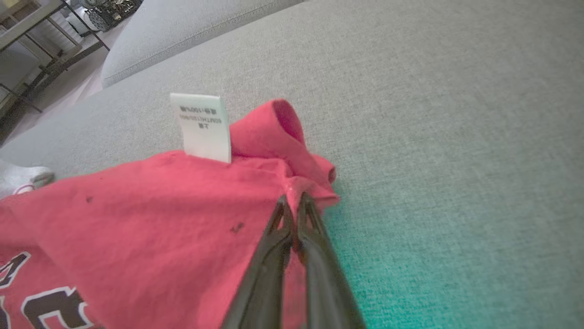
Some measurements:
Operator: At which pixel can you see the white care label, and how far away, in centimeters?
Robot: (201,125), 11 cm
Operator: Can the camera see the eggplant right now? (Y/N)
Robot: N.
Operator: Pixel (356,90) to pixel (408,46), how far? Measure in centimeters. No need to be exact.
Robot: Approximately 6 cm.
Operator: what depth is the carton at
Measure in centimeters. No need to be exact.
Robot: This image doesn't seem to have a carton in it.
